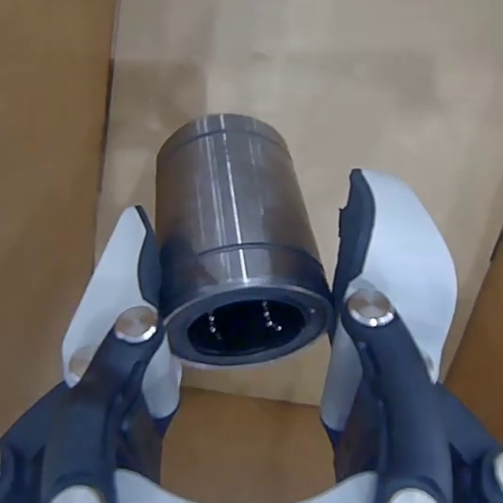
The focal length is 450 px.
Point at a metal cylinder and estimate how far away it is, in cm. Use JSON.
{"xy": [235, 239], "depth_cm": 11.4}
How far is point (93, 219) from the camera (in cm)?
23.0
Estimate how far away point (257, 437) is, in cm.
25.7
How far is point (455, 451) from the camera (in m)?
0.073
